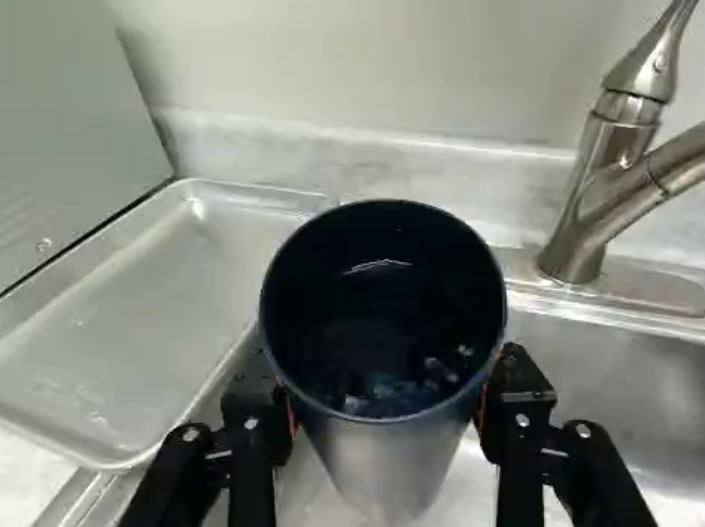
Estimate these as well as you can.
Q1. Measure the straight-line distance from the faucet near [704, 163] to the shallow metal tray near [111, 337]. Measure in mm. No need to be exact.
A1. 438

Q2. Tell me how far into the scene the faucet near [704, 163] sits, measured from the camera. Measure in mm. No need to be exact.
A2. 169

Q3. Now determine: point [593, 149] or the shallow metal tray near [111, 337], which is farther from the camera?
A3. shallow metal tray near [111, 337]

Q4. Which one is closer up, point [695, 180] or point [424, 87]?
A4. point [695, 180]

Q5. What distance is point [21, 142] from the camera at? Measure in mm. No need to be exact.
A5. 328

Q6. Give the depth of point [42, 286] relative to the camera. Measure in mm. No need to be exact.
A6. 357

